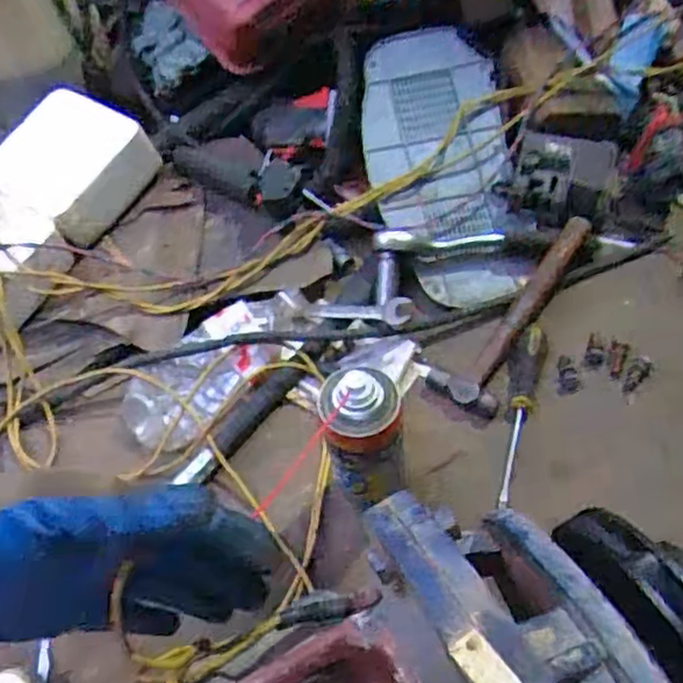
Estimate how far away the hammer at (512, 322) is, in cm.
70.5
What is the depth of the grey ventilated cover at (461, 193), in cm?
80.6
